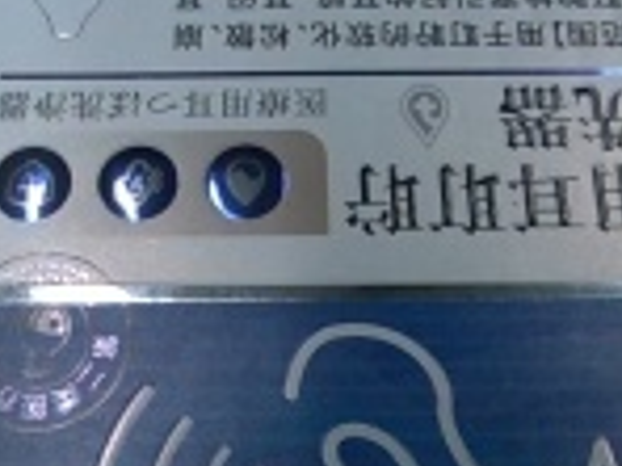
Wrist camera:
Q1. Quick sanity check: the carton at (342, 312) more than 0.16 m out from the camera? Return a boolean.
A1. False

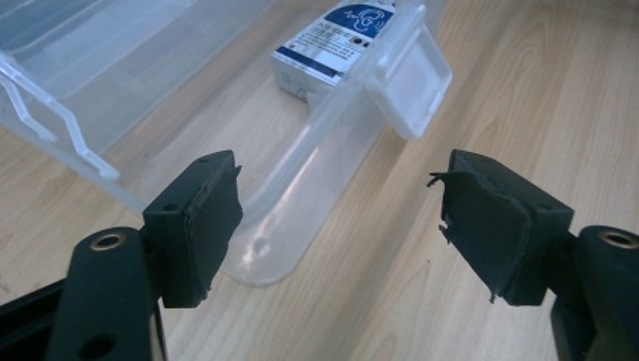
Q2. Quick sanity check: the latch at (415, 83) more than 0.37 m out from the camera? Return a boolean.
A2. False

